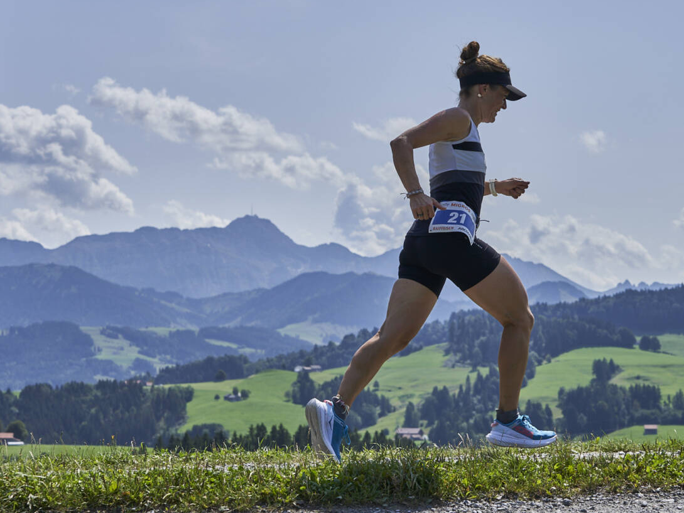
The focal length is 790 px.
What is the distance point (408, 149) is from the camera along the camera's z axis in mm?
5102

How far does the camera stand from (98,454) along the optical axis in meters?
5.40

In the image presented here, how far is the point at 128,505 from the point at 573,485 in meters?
2.60

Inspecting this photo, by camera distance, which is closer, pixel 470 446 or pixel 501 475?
pixel 501 475

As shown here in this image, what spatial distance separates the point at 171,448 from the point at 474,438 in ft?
8.20

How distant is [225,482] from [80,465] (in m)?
1.08

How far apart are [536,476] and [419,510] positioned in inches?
33.3

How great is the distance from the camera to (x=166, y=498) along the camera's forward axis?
432 centimetres

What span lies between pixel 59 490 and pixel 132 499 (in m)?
0.41

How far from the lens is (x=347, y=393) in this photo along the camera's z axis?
5.33 metres

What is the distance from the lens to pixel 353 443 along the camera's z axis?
5.65m

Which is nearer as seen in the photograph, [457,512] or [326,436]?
[457,512]

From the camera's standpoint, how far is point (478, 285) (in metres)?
5.34

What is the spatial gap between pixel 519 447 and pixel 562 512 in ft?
4.28

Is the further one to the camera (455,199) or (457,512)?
(455,199)

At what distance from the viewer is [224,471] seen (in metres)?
4.75

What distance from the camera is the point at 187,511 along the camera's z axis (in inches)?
167

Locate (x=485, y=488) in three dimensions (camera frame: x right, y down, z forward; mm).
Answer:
(828, 1347, 4583)

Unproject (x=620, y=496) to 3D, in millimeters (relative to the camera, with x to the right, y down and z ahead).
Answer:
(1617, 1401, 4638)

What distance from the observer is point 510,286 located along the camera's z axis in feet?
17.8

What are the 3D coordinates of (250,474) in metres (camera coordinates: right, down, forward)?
(-0.54, 1.30, 4.66)
